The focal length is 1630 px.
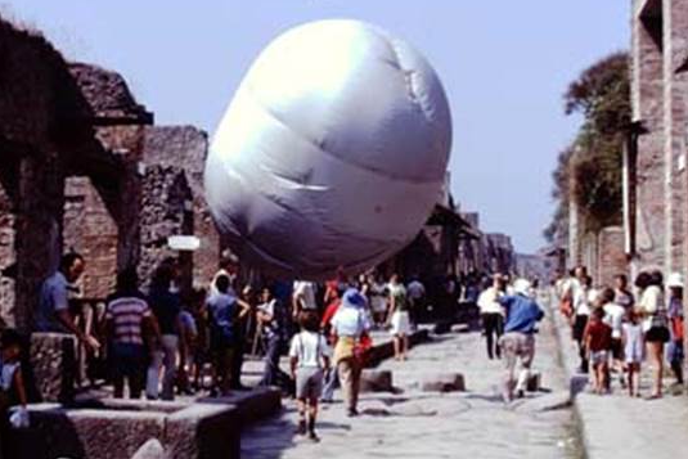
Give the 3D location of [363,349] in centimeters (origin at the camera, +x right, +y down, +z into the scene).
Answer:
(17, 106, 1449)

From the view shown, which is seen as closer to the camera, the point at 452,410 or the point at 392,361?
the point at 452,410

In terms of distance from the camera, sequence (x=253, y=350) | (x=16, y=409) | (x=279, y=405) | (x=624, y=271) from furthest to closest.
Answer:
(x=624, y=271) → (x=253, y=350) → (x=279, y=405) → (x=16, y=409)

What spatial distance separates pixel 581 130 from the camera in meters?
31.3

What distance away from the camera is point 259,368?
18985 millimetres

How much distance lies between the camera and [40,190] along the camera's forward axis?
13847 millimetres

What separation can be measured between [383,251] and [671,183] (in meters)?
3.66

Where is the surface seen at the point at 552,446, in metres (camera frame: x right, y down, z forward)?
(1.52, 1.58, 11.97)

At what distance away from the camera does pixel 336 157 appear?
16751 millimetres

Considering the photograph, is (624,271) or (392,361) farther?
(624,271)

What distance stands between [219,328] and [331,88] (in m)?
4.18

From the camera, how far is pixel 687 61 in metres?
11.4

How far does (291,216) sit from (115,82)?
3248 millimetres

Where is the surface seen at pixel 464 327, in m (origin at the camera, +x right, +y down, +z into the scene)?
(2.65, 2.14, 35.96)

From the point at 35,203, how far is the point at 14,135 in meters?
0.92

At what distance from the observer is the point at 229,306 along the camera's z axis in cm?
1377

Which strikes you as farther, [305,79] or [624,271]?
[624,271]

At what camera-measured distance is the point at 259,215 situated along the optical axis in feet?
57.2

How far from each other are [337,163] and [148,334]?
204 inches

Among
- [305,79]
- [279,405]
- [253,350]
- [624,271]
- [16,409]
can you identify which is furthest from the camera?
[624,271]

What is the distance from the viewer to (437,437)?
12.3 m

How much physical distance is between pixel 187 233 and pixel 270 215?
227 inches

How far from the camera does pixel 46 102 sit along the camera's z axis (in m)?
13.9
